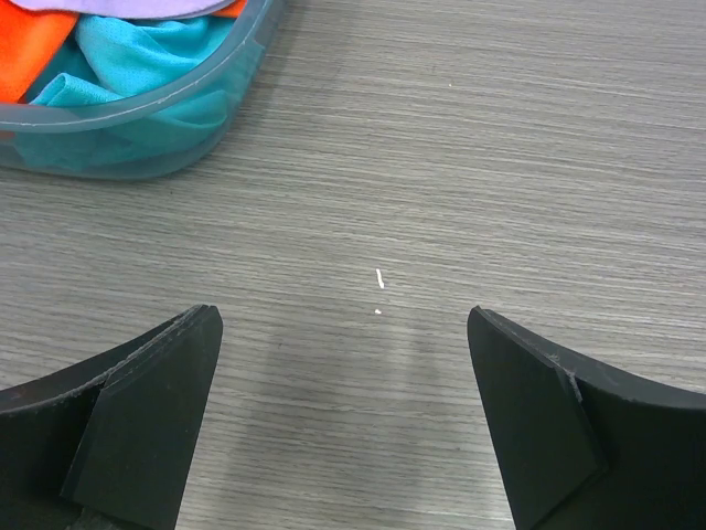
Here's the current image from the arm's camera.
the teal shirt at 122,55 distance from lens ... 19.0cm
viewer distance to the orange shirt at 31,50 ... 17.5cm
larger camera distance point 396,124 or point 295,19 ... point 295,19
